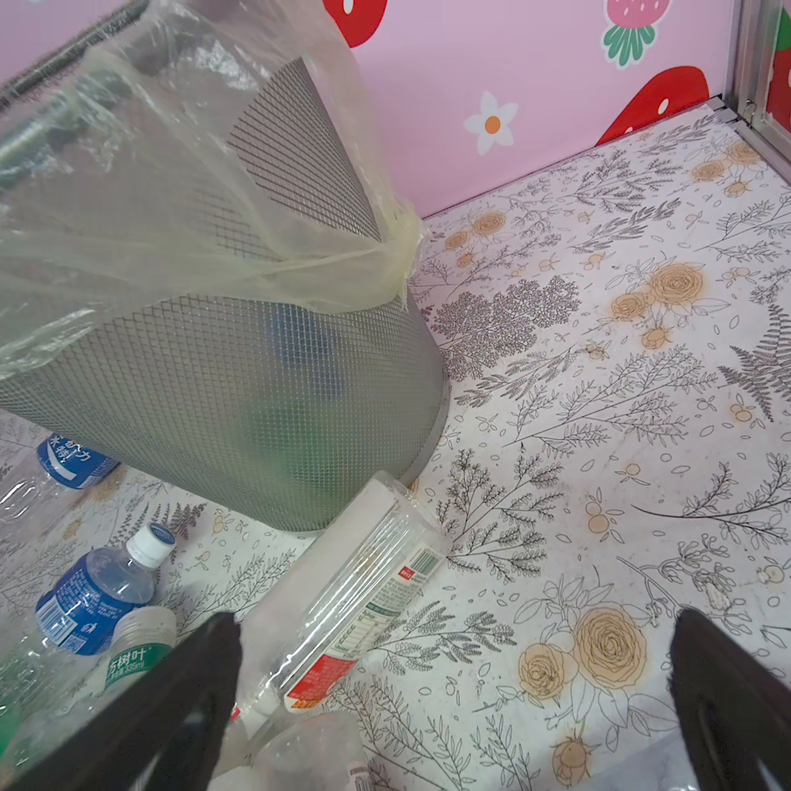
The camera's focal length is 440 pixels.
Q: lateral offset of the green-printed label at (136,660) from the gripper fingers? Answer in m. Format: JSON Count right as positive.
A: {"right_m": -0.222}
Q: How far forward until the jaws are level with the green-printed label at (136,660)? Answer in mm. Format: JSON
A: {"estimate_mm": 136}
